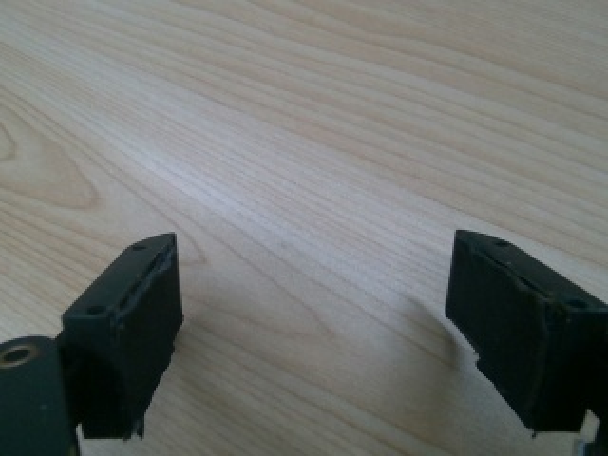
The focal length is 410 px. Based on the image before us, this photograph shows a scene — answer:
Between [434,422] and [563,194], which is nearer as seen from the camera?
[434,422]

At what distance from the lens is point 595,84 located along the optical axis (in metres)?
0.163

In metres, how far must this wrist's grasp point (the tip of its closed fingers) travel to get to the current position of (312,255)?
0.006

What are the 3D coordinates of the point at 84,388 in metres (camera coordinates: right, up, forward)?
(-0.033, -0.024, 0.061)

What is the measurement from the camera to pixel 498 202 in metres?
0.132

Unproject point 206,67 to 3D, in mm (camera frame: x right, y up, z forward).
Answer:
(-38, 62, 157)

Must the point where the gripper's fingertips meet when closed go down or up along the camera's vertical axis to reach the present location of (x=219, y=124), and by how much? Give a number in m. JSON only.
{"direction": "up", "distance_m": 0.042}

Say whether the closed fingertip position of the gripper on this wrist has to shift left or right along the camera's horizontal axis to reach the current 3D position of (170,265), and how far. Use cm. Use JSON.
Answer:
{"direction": "left", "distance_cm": 2.9}

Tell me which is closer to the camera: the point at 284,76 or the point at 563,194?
the point at 563,194

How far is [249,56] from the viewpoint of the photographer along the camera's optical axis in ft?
0.529

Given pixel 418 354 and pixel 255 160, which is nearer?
pixel 418 354

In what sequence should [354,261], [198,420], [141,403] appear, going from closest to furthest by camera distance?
[141,403], [198,420], [354,261]

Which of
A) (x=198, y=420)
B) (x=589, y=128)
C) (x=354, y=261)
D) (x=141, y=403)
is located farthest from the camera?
(x=589, y=128)

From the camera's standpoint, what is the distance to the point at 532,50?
0.565ft

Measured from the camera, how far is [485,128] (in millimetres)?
149

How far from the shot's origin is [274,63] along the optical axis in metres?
0.160

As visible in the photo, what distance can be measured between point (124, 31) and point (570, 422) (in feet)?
0.620

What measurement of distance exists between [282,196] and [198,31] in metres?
0.090

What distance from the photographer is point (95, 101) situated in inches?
5.67

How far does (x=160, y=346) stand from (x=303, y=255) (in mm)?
52

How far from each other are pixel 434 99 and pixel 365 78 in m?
0.026

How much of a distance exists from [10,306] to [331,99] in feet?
0.395

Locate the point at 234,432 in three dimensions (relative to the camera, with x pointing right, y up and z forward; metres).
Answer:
(-0.016, -0.047, 0.094)

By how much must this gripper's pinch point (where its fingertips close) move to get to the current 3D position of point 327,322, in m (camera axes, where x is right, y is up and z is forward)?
(0.004, -0.018, -0.004)

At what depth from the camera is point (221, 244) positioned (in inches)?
4.66

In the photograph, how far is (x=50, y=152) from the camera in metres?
0.131
